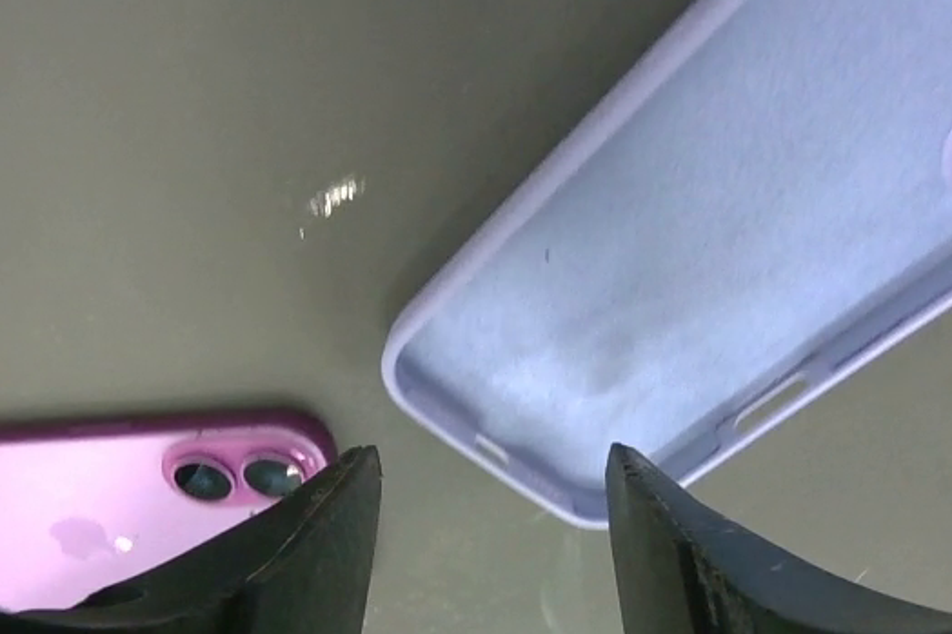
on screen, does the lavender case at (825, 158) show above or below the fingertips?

In the image, the lavender case at (825, 158) is above the fingertips.

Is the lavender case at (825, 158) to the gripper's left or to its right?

Right!

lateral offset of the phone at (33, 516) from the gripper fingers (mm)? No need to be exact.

124 mm to the left, approximately.

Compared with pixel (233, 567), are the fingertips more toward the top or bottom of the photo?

The fingertips are closer to the top edge than pixel (233, 567).

